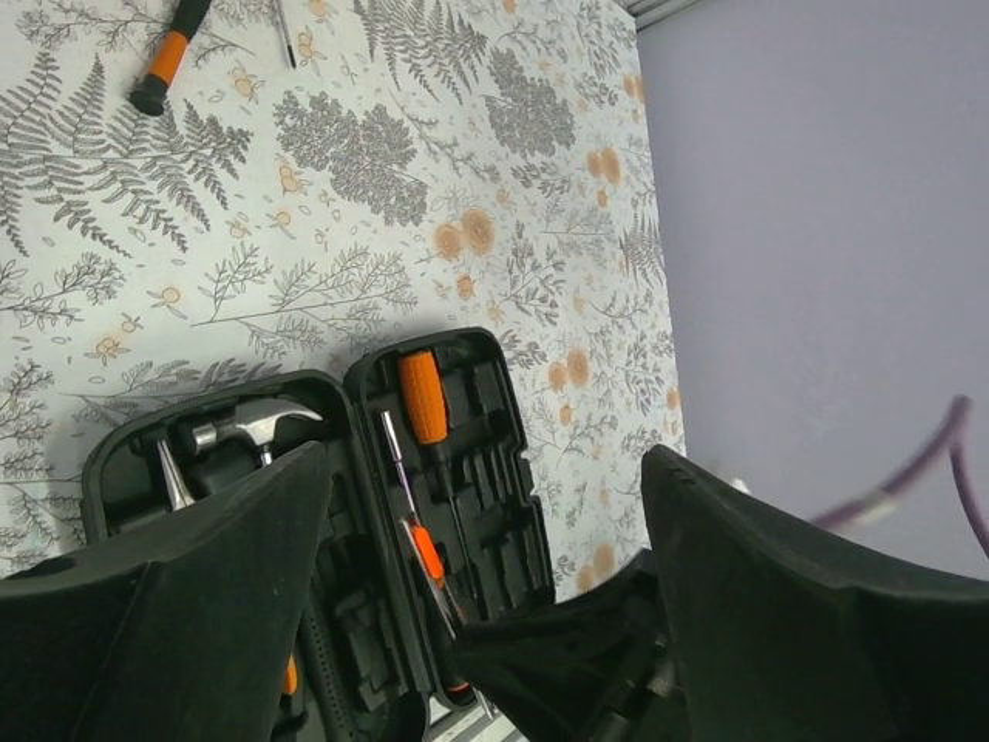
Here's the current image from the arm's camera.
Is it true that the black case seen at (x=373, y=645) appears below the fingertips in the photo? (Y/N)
Y.
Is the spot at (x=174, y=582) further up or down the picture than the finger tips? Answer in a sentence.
In the picture, the spot at (x=174, y=582) appears further down.
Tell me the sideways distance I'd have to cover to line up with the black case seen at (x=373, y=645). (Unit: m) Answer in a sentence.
Lining my fingers up with the black case seen at (x=373, y=645) takes a sideways move of 0.073 metres to the left.
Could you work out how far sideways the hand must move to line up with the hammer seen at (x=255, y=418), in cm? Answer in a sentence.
The left/right gap between the gripper fingers and the hammer seen at (x=255, y=418) measures 12.6 centimetres to the left.
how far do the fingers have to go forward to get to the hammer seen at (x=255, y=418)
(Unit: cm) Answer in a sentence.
To be level with the hammer seen at (x=255, y=418), the gripper must still advance 10.8 centimetres.
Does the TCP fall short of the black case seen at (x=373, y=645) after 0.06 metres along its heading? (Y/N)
N.
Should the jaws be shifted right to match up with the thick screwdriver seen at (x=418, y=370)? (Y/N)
N.
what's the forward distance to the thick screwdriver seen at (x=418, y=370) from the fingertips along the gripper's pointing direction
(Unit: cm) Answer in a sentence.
Only counting the approach direction, the thick screwdriver seen at (x=418, y=370) is forward of the fingertip plane by 18.4 centimetres.
